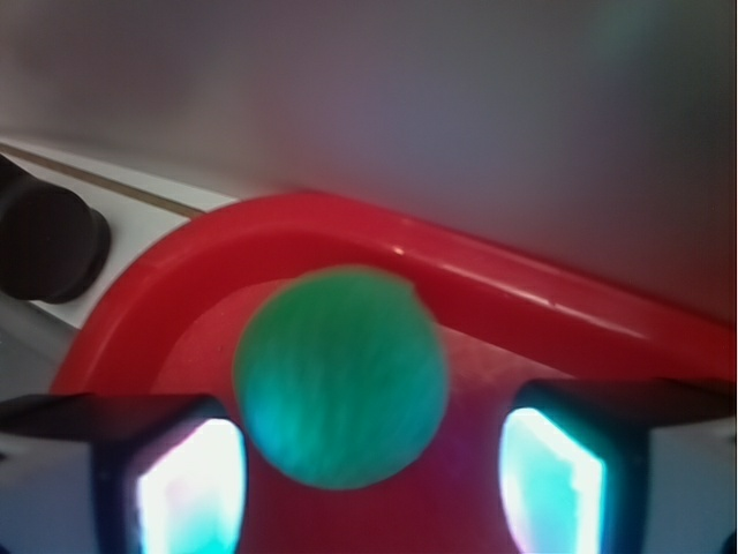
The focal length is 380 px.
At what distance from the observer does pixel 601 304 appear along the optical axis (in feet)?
0.253

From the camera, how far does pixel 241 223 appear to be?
3.63 inches

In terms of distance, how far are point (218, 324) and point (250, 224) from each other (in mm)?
30

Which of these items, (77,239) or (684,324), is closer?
(684,324)

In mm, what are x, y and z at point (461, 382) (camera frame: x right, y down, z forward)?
(27, 24, 91)

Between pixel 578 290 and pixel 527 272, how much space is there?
0.036 feet

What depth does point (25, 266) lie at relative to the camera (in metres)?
0.092

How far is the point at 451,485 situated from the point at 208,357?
0.224 ft

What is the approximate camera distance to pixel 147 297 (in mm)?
92

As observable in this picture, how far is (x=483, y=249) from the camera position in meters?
0.083

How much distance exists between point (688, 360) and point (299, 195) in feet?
0.305

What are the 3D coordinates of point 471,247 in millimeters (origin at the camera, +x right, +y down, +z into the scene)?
(26, -8, 83)

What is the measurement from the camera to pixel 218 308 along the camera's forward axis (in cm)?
10.3

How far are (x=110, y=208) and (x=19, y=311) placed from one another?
44 mm

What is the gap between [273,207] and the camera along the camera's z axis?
9.2cm

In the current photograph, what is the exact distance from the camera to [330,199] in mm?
91

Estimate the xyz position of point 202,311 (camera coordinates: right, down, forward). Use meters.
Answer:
(-0.040, 0.008, 0.102)

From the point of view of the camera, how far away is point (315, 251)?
0.300ft

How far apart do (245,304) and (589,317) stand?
82 mm
